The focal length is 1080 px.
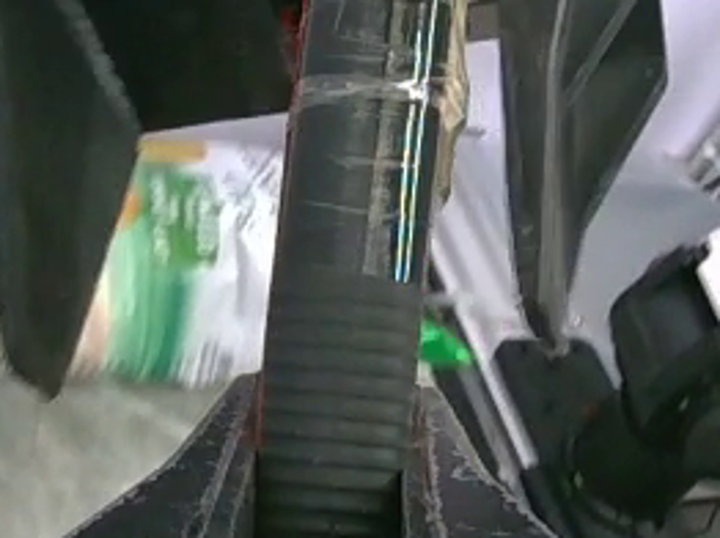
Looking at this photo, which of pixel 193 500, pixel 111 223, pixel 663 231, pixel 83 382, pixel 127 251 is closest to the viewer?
pixel 193 500

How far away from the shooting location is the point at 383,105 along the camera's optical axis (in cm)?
12.4

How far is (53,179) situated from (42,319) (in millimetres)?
28

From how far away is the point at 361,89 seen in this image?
0.408ft

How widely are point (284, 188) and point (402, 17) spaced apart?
0.080ft

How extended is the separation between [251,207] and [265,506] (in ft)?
1.301

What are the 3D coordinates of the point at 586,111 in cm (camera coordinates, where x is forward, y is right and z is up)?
(19.8, 4.2, 2.9)

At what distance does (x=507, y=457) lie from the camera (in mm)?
577

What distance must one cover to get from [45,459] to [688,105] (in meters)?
0.571

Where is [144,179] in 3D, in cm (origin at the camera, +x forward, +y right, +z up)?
(48.0, -9.5, 3.9)

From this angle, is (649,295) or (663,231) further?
(663,231)

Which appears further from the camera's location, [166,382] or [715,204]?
[715,204]

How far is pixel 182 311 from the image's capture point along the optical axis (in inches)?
18.89

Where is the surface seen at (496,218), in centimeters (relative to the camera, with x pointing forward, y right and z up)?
(71.9, 9.1, 3.4)

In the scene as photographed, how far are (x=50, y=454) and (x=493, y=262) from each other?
1.034 ft

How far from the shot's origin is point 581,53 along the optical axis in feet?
0.640

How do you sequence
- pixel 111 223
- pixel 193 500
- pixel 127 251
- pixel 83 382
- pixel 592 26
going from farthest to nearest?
1. pixel 83 382
2. pixel 127 251
3. pixel 111 223
4. pixel 592 26
5. pixel 193 500

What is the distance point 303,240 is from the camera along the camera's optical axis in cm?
12.1

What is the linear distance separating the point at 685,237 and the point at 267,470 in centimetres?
72.5

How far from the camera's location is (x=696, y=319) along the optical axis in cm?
49.9

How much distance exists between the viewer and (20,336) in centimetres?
19.2

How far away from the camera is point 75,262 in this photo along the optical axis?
209 millimetres
